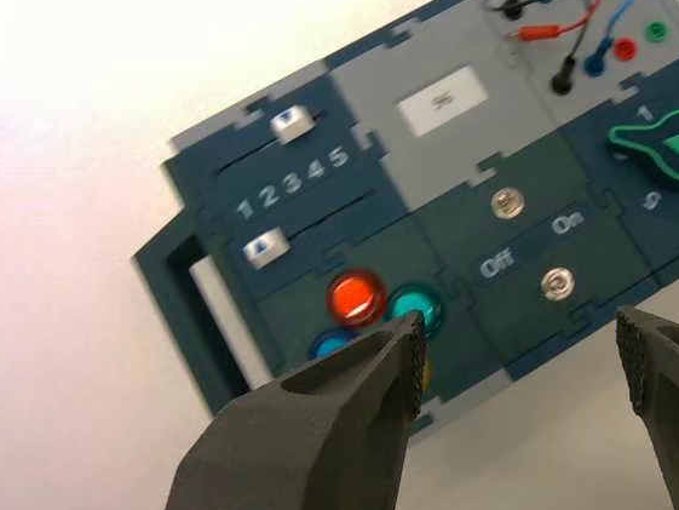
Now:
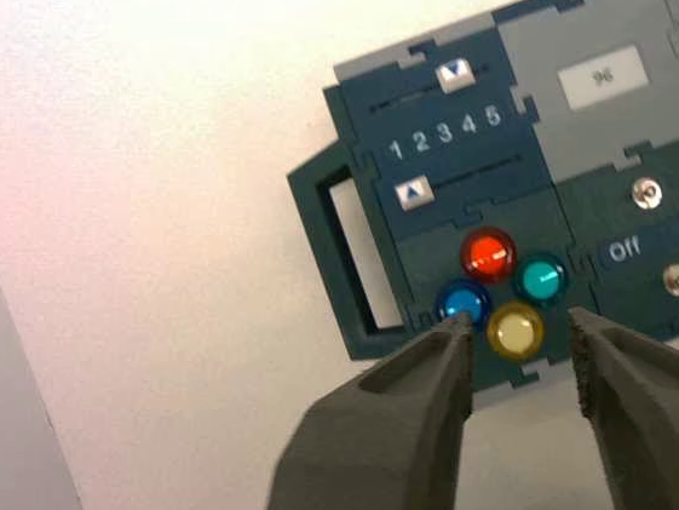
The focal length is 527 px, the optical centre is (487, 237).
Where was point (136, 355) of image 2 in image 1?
[6, 500]
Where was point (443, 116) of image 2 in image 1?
[288, 167]
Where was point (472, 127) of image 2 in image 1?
[319, 172]
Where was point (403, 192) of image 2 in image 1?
[253, 247]
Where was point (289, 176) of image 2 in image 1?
[134, 257]
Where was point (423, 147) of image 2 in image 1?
[271, 201]
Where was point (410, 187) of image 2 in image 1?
[260, 241]
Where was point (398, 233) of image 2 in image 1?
[258, 293]
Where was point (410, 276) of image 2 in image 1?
[277, 337]
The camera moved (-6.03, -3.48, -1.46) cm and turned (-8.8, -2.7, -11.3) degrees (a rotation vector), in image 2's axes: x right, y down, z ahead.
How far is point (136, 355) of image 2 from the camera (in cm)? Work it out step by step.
Match in image 1: (6, 500)
Lens distortion: small
Without the rotation = (6, 500) rotated by (8.8, 2.7, 11.3) degrees = (40, 312)
Parallax in x = 40 − 136 = -96 px
Pixels from centre = 40 − 487 = -447 px
Depth = (focal length × move right − pixels from centre × move ahead) / parallax = (527 × (-6.03) − (-447) × (-1.46)) / (-96) = (-3177.81 − 652.62) / (-96) = -3830.43 / (-96) = 39.9 cm
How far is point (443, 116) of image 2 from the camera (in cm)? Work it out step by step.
Match in image 1: (288, 167)
Lens distortion: small
Without the rotation = (288, 167) rotated by (8.8, 2.7, 11.3) degrees = (335, 48)
Parallax in x = 335 − 443 = -108 px
Pixels from centre = 335 − 487 = -152 px
Depth = (focal length × move right − pixels from centre × move ahead) / parallax = (527 × (-6.03) − (-152) × (-1.46)) / (-108) = (-3177.81 − 221.92) / (-108) = -3399.73 / (-108) = 31.5 cm
